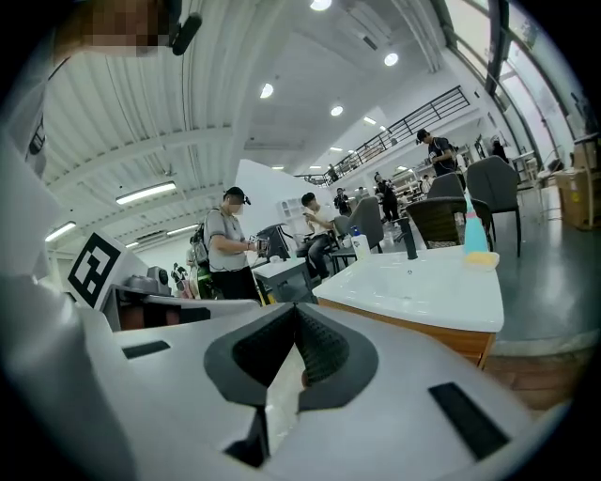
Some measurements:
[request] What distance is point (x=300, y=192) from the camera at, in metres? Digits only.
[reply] 4.7
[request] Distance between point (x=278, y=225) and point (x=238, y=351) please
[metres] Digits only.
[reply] 2.9
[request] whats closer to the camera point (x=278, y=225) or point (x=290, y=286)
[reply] point (x=290, y=286)
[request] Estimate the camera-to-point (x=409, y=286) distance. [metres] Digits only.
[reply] 0.4
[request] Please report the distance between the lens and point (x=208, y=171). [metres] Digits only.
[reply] 2.6
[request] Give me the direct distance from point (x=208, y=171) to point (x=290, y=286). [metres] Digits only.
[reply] 2.8
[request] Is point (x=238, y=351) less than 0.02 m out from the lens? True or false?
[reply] false
